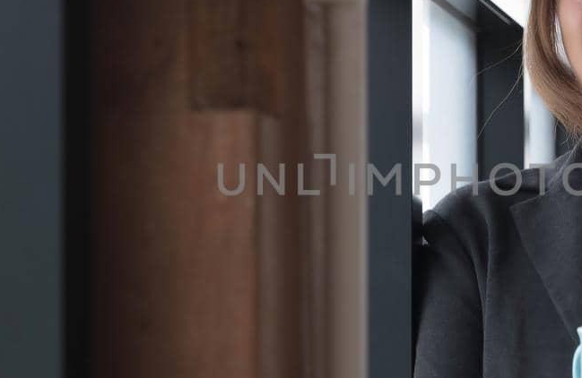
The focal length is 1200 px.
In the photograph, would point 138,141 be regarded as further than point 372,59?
No

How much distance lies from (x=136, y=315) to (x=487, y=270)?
557 mm

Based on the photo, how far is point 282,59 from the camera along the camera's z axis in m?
0.62

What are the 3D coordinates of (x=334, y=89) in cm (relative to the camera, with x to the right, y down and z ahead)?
(2, -6, 68)

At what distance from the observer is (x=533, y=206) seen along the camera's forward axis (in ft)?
3.71

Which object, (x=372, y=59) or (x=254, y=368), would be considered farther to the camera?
(x=372, y=59)

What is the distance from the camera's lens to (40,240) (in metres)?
0.60

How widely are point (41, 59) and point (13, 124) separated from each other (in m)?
0.04

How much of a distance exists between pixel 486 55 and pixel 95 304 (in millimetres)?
1484

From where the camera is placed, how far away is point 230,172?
60cm

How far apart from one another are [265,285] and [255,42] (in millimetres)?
124

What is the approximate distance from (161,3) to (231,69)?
0.15 feet

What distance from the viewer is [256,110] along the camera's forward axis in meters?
0.61

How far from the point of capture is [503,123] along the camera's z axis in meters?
2.04

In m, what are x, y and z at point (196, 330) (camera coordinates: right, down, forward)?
(-0.05, 0.07, 0.61)

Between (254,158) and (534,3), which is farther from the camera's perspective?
(534,3)

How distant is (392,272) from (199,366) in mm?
541

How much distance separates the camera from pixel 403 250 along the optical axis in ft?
3.70

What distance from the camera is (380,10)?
117cm

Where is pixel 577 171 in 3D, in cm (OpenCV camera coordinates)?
(28, -2, 115)

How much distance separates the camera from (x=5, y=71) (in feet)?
2.00
